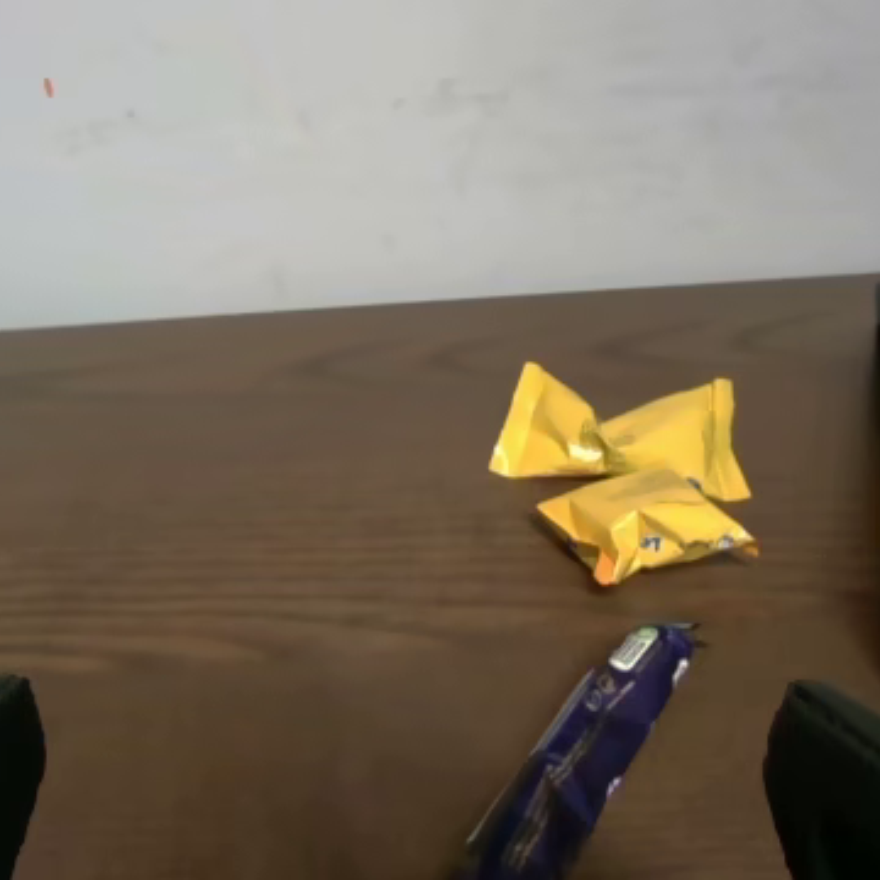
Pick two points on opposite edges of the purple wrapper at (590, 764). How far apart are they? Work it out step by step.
True size: about 2.8 cm
Edges: (545, 733), (619, 785)
Apparent size = sqrt((619 - 545)^2 + (785 - 733)^2) = 90 px
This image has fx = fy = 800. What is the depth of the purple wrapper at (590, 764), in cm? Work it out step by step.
Distance from the camera = focal length * true size / apparent size = 800 * 2.8 / 90 = 24.9 cm
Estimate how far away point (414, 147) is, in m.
0.555
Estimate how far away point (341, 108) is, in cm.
53.9
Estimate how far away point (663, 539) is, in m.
0.330
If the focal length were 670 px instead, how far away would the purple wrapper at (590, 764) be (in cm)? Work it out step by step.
Distance from the camera = focal length * true size / apparent size = 670 * 2.8 / 90 = 20.8 cm
